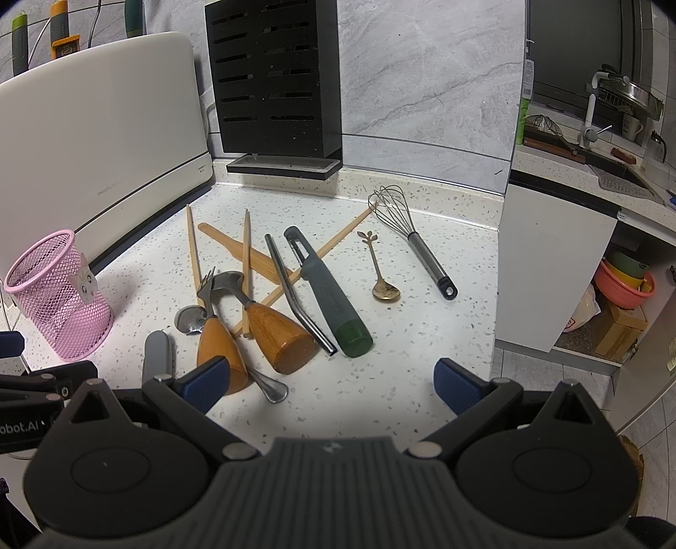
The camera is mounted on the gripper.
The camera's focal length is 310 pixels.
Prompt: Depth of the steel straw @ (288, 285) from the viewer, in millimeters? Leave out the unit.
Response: 277

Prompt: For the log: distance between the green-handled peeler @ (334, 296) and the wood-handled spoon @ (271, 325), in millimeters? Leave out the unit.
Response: 62

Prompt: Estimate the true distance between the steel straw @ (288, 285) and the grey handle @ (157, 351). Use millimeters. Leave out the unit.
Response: 126

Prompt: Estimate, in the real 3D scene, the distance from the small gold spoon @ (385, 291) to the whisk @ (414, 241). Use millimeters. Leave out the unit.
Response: 71

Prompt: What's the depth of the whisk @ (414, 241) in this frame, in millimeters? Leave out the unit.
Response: 309

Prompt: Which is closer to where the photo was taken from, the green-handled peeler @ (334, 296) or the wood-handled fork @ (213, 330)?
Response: wood-handled fork

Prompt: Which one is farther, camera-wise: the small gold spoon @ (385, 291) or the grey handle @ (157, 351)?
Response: small gold spoon

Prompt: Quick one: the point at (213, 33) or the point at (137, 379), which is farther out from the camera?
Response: point at (213, 33)

